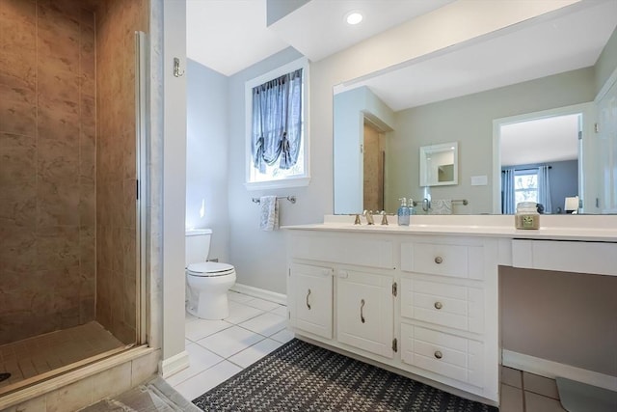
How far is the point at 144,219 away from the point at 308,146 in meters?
1.38

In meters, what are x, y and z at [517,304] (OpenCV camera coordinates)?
(1.17, 0.55, 1.57)

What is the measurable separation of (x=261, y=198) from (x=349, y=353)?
1564mm

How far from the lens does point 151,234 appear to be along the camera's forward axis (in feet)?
4.96

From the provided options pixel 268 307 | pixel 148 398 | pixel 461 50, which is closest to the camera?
pixel 148 398

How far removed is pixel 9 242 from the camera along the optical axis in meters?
1.77

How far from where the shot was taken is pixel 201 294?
7.46 feet

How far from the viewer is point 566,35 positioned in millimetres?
1423

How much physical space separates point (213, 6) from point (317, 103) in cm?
105

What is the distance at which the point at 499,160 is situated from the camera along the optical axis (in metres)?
1.60

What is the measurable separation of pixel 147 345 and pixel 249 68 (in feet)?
8.72

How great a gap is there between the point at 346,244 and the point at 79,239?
1.91 metres

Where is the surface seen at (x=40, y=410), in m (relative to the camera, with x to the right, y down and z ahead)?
(-1.12, 0.85, 1.17)

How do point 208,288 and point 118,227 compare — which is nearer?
point 118,227

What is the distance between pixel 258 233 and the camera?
2832mm

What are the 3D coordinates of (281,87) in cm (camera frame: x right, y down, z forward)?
(-26, -113, 268)

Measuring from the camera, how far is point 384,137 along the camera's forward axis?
2033 mm

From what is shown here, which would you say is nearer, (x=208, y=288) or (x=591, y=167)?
(x=591, y=167)

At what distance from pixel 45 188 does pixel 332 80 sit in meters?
2.17

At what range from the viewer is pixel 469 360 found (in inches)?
49.4

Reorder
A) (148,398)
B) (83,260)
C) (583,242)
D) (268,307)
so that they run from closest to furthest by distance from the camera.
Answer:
(583,242)
(148,398)
(83,260)
(268,307)

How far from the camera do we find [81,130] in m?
2.02
